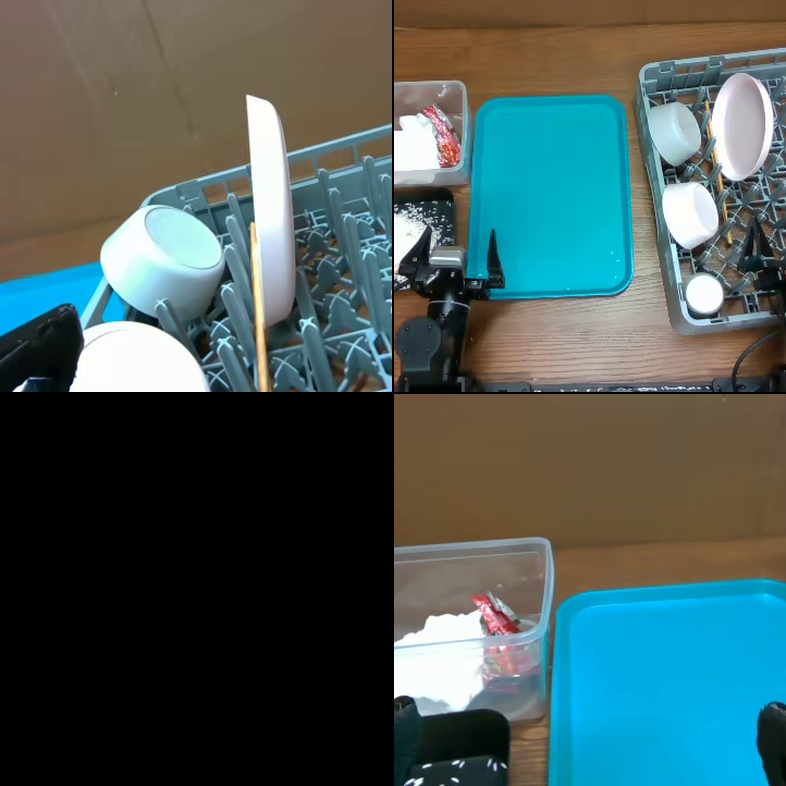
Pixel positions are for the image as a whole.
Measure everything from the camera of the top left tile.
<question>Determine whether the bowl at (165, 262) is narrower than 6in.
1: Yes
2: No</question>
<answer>1: Yes</answer>
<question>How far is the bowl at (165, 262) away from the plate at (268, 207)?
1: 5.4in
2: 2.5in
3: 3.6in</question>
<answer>1: 5.4in</answer>
